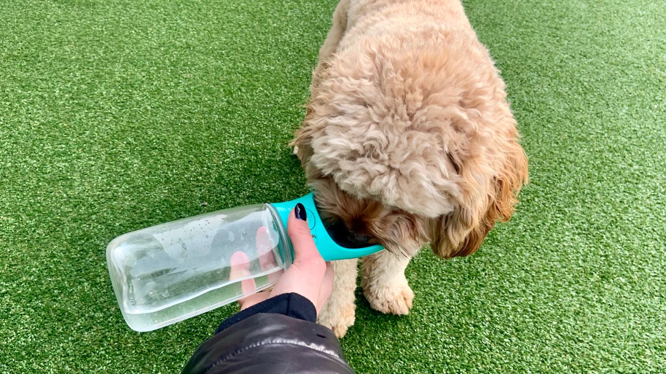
The longest side of the portable water bottle at pixel (204, 261) is approximately 27.4cm.
The range from the camera to the sleeve cuff is 36.3cm.
The teal bottle lid appears at a camera distance of 42.8cm.
